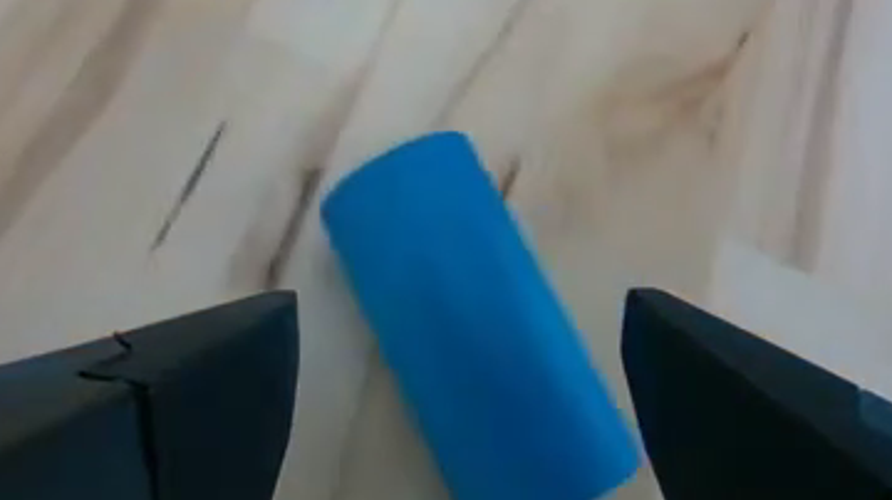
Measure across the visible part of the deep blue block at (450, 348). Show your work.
Real size ~ 2.9 cm
Edges: (394, 379), (553, 292)
Apparent size = sqrt((553 - 394)**2 + (379 - 292)**2) = 181 px
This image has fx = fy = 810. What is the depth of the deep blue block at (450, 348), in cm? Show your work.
Distance = focal length * real size / apparent size = 810 * 2.9 / 181 = 13.0 cm
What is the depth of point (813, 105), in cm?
17.1
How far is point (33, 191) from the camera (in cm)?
13.9
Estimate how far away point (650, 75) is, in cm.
16.7
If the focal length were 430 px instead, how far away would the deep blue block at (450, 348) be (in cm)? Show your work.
Distance = focal length * real size / apparent size = 430 * 2.9 / 181 = 6.9 cm
